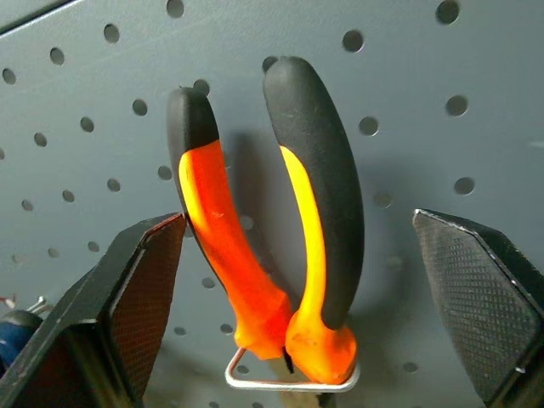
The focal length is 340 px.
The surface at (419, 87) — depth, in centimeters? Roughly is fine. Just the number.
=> 11
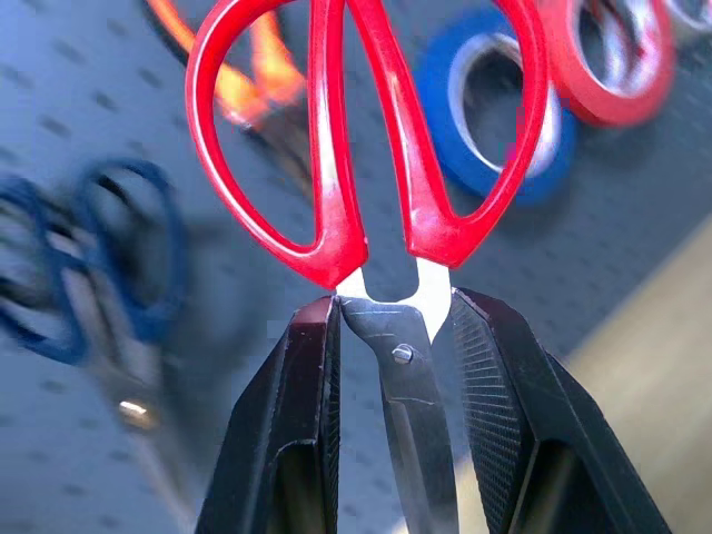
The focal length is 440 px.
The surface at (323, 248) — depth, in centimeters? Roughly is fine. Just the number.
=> 10
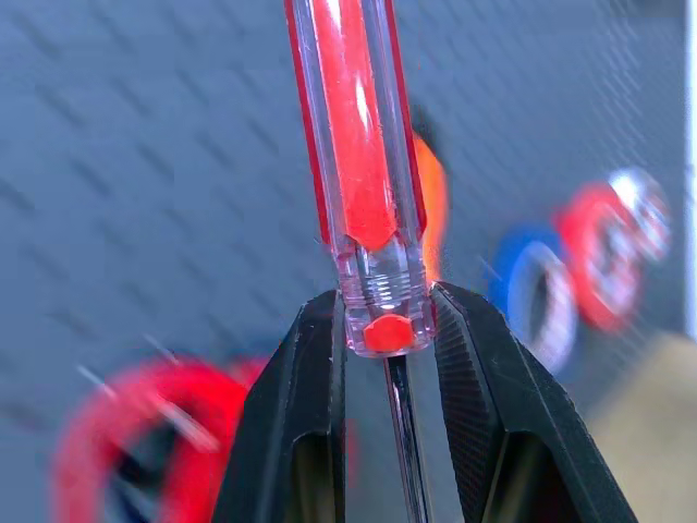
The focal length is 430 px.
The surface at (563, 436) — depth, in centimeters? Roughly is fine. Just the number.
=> 6
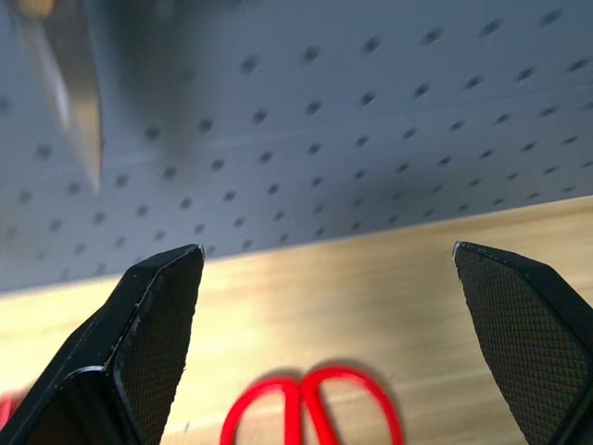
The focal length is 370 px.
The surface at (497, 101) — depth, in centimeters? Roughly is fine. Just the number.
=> 19
